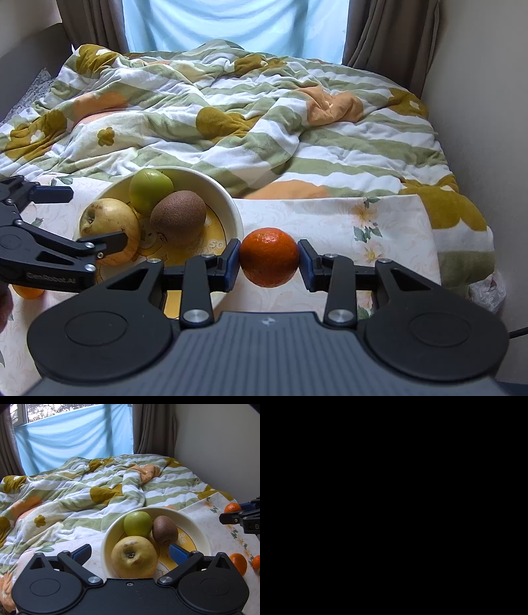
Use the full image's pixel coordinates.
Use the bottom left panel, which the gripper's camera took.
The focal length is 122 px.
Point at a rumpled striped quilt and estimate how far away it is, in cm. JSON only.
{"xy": [81, 488], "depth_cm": 60.3}
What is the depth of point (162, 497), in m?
0.627
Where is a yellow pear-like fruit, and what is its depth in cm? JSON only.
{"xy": [134, 560], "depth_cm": 14.8}
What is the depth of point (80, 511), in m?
0.560
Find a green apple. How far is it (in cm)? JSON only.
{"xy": [137, 524], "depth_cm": 20.7}
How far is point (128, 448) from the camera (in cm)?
126.9
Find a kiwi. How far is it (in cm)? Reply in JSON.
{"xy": [165, 530], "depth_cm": 20.2}
